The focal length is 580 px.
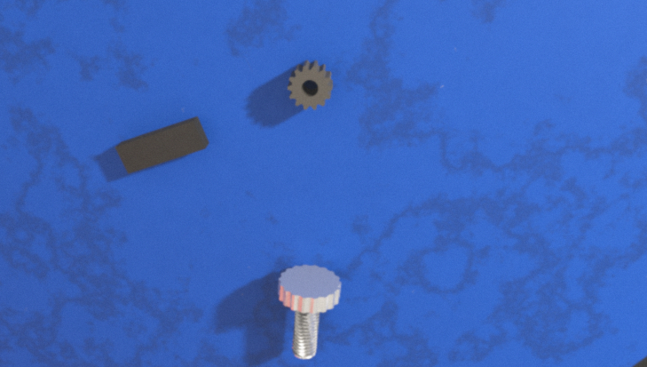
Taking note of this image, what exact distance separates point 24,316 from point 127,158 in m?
0.19

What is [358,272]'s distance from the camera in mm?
469

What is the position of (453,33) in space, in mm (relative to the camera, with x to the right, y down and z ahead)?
(88, -102, 395)

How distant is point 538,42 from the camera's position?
0.40 meters

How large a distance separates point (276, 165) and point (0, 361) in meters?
0.32

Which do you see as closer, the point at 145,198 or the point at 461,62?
the point at 461,62

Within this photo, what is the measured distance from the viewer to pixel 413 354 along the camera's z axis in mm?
498

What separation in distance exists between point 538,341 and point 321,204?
0.22m

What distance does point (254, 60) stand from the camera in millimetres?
406

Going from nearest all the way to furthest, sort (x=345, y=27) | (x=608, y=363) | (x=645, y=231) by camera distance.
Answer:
(x=345, y=27) < (x=645, y=231) < (x=608, y=363)

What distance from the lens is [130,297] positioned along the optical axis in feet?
1.59

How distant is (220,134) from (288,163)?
0.06 metres

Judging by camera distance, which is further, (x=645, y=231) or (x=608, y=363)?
(x=608, y=363)

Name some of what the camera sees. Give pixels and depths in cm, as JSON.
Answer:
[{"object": "block", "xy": [162, 145], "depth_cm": 41.8}, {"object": "bolt", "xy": [308, 299], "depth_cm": 42.5}, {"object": "gear", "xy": [305, 92], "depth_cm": 39.8}]

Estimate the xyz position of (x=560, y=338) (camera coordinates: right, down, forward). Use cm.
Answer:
(20.0, 13.0, 48.6)

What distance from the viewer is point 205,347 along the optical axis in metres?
0.50

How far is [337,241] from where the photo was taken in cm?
45.8

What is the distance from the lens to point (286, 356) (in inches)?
19.82
